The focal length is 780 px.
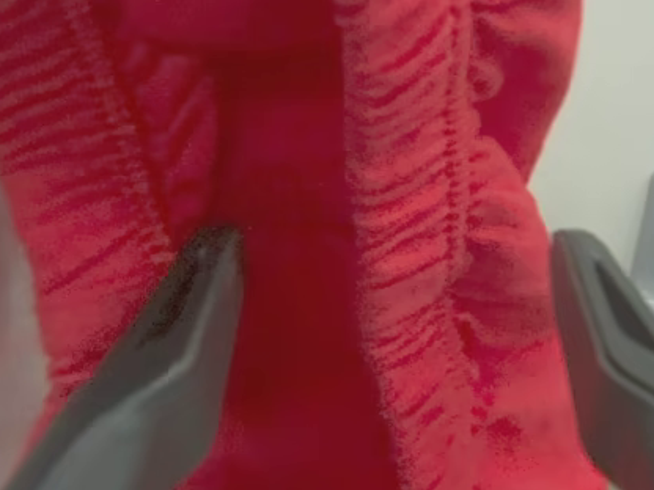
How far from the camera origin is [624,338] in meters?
0.087

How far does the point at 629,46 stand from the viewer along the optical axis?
75.7cm

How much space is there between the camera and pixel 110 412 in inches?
3.13

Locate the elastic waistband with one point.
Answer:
(387, 16)

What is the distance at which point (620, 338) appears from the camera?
8.7cm

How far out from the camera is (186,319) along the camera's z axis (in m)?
0.092
